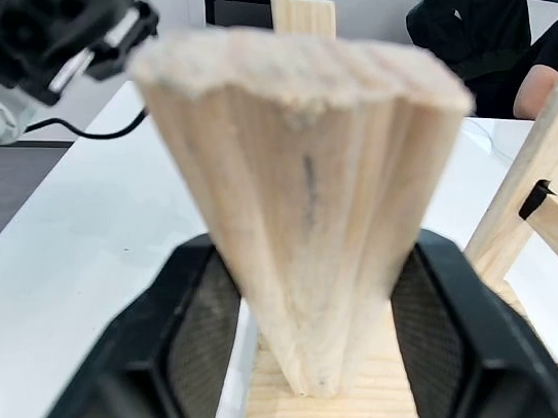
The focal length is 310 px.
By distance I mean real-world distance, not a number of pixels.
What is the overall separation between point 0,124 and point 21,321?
15.1 cm

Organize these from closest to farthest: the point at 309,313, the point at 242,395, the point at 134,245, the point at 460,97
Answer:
the point at 460,97, the point at 309,313, the point at 242,395, the point at 134,245

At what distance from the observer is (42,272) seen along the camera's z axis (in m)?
0.29

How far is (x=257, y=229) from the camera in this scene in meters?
0.06

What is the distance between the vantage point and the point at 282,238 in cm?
6.3

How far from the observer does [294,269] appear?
0.228 feet

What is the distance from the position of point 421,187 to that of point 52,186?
17.43 inches

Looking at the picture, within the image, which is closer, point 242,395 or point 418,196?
point 418,196

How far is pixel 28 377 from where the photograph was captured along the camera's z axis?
0.741 ft

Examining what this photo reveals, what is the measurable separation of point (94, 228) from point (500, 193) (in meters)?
0.38

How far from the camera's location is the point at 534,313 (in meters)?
0.27

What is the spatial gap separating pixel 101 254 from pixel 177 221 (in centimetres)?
7.7

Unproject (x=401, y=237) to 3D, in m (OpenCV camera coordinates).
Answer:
(0.026, 0.006, 0.065)

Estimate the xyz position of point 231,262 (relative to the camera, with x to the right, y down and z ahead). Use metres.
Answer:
(-0.011, 0.012, 0.072)

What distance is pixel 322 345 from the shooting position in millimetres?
103

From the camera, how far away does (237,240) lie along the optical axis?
0.07m

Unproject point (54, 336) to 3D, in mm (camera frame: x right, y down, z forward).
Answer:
(-172, 99, 250)

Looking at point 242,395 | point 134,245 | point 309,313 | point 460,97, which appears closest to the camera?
point 460,97

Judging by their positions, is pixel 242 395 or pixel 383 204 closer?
pixel 383 204

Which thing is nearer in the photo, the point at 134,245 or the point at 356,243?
the point at 356,243

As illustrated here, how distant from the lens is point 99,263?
0.30 metres

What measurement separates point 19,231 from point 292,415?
1.062ft

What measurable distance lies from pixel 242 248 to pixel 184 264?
0.01 metres
